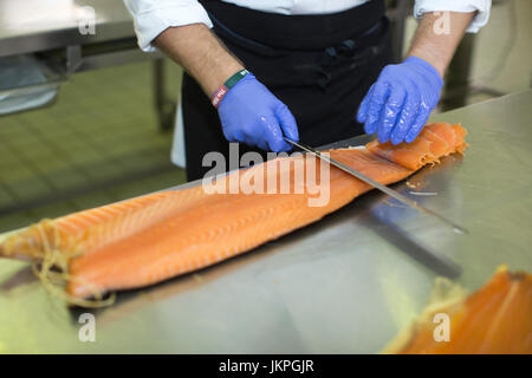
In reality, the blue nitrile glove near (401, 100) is 10 cm wide.
